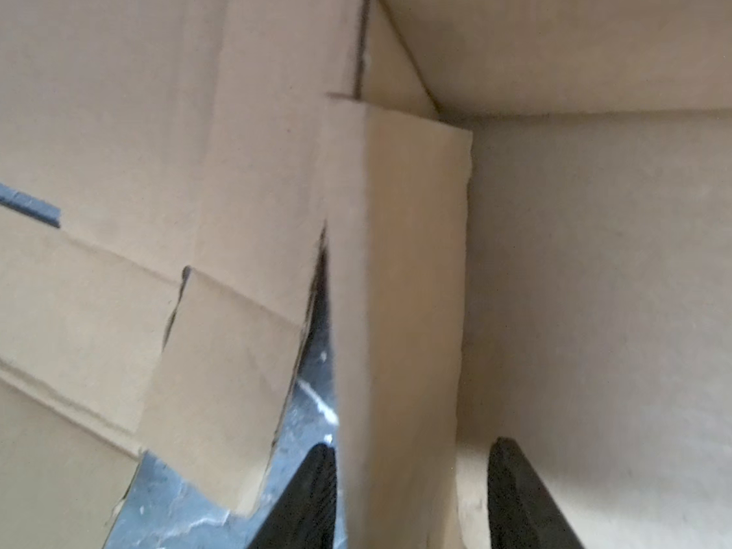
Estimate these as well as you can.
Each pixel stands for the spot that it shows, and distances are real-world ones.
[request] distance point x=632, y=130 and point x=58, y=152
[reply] Roughly 16.8 centimetres.
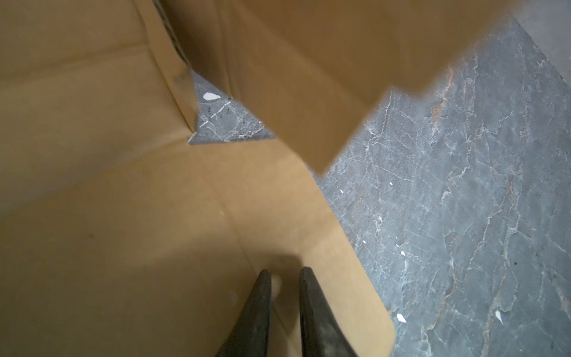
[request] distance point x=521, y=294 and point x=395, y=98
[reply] Roughly 16.0 centimetres.
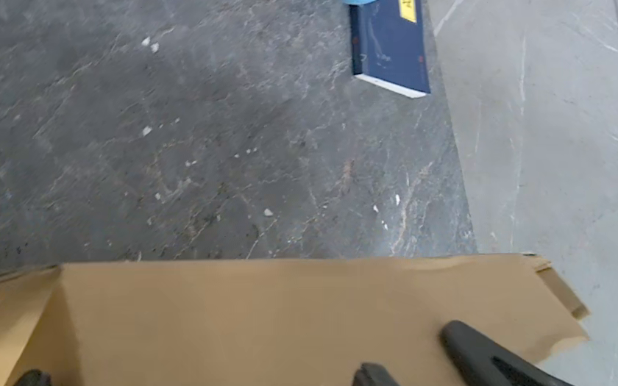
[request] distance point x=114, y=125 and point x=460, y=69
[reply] Roughly 56.5 centimetres.
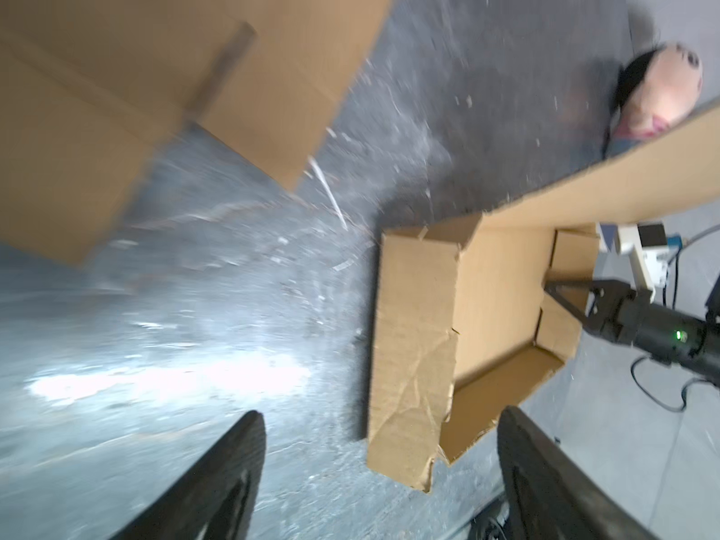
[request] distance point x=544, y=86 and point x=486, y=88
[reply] Roughly 11.2 centimetres.
